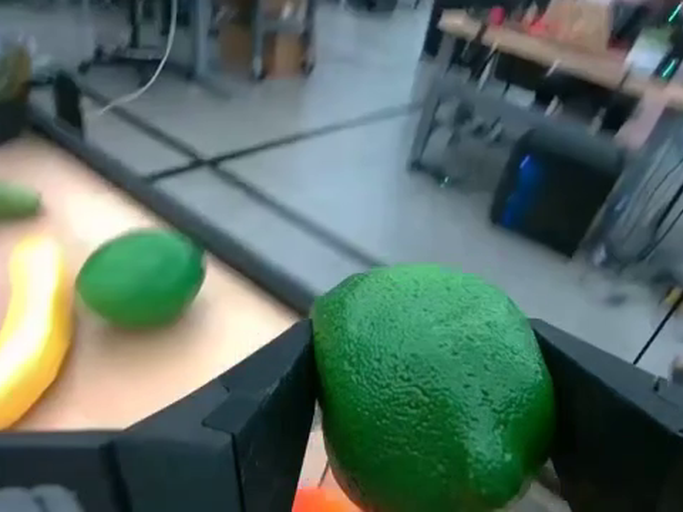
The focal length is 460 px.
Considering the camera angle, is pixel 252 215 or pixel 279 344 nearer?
pixel 279 344

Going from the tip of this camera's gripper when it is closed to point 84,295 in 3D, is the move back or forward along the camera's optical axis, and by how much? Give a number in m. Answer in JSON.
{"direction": "forward", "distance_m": 0.213}

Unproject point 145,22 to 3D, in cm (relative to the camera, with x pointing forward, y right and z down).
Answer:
(316.6, -130.7, -157.4)

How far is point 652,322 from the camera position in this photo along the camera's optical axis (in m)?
1.915

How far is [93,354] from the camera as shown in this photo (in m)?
0.325

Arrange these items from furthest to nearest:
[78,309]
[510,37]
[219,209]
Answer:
[510,37]
[219,209]
[78,309]

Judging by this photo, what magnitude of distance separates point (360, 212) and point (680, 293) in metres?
1.581

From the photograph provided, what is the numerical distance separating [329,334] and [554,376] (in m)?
0.044

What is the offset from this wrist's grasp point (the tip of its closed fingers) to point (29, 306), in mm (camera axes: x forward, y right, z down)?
(199, -218, 13)

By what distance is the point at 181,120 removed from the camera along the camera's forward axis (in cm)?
263.2

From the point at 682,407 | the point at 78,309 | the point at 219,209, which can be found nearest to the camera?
the point at 682,407

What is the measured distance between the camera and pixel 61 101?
62.0 cm

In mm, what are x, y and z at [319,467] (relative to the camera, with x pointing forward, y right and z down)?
(285, -13, 131)

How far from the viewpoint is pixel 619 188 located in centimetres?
204.0

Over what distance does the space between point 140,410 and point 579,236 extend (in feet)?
7.315

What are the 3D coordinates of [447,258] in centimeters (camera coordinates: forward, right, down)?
(203.5, 47.9, 0.9)

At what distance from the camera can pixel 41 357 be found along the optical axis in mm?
285

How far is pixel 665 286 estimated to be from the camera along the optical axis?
216.6 centimetres

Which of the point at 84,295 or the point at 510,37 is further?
the point at 510,37

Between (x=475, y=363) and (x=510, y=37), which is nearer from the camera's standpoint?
(x=475, y=363)

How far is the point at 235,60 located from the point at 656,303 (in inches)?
123.61

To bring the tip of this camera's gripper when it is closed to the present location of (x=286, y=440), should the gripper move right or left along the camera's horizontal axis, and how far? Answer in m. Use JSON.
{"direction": "left", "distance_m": 0.028}

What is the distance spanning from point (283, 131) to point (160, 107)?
28.04 inches

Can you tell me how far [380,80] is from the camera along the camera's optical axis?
4059 mm

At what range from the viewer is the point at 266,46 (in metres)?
3.373

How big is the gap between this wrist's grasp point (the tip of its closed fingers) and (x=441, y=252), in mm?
1999

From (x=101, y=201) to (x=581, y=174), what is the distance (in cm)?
205.7
